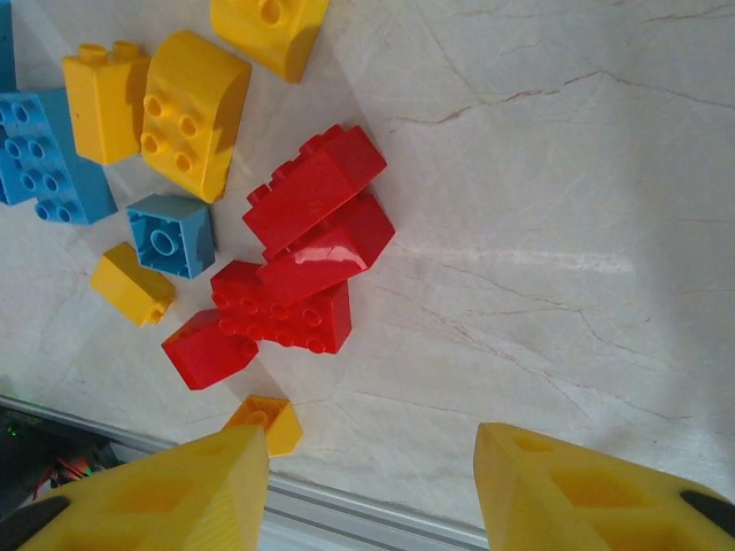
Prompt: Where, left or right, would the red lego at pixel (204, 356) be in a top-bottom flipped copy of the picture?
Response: Left.

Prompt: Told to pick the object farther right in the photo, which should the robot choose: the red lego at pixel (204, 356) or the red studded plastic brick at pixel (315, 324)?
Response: The red studded plastic brick.

